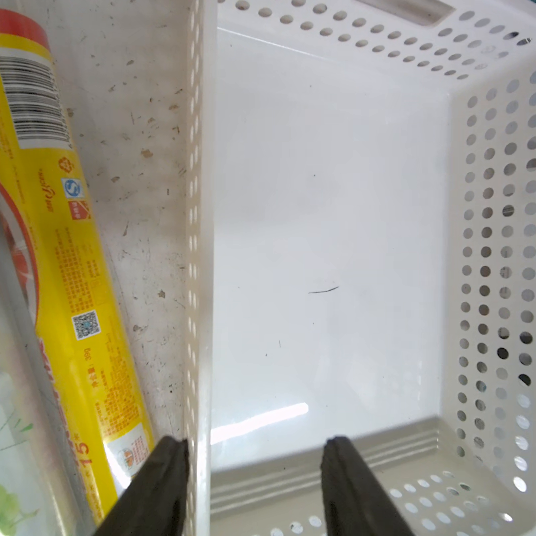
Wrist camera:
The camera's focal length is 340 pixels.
**Question:** From fingertips to the yellow roll @ <49, 224>, what's the distance?
[A] 20.1 cm [B] 12.8 cm
**Answer:** B

